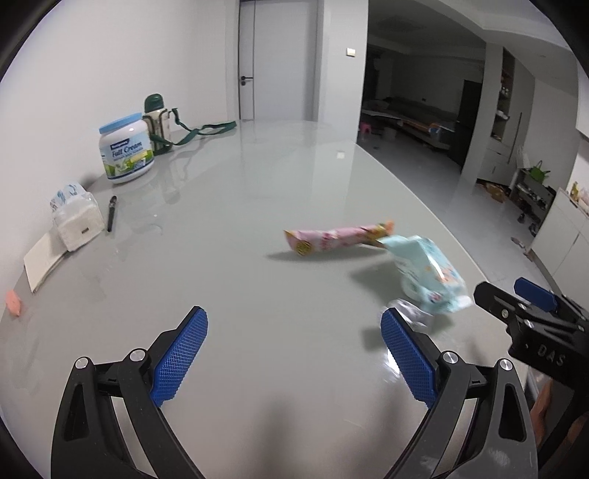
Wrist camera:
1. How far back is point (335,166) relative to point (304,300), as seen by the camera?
about 267 millimeters
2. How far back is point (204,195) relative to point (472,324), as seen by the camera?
about 181 millimeters
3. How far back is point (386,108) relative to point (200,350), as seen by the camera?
about 5036 millimeters
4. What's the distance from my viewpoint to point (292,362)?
about 170 millimeters
